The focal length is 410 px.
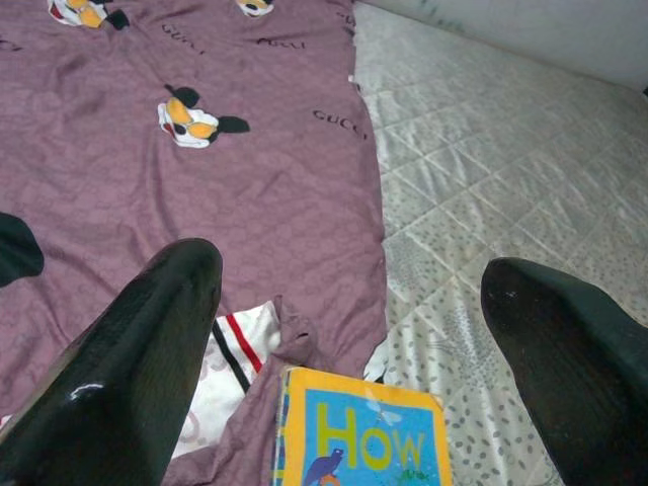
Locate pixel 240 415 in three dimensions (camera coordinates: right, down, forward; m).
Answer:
(-0.069, 0.134, 0.318)

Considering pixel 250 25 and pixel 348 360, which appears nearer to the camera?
pixel 348 360

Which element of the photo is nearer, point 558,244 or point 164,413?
point 164,413

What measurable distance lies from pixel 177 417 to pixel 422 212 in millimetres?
581

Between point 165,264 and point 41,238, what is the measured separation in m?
0.398

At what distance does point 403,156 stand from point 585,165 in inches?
19.38

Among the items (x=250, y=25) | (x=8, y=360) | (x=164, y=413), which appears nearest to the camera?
(x=164, y=413)

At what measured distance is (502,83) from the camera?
3.628ft

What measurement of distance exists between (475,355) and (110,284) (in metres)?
0.395

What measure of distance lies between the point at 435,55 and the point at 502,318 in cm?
115.3

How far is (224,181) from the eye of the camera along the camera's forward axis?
0.515 m

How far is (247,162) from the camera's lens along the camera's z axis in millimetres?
552

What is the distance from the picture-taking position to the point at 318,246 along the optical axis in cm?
48.3

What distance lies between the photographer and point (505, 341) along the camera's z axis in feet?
0.296

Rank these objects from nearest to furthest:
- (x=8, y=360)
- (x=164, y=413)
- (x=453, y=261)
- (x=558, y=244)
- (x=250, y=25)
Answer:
1. (x=164, y=413)
2. (x=8, y=360)
3. (x=453, y=261)
4. (x=558, y=244)
5. (x=250, y=25)

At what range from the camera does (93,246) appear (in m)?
0.403

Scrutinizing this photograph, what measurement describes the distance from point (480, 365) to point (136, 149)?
48.4 cm

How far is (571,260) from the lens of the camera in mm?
656

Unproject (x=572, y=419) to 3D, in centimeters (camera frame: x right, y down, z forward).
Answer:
(4.0, 2.9, 6.8)

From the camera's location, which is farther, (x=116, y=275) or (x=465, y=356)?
(x=465, y=356)

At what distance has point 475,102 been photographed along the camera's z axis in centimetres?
96.3

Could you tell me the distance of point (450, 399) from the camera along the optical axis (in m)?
0.431

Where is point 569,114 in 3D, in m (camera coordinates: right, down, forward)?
(0.643, -0.344, 1.100)
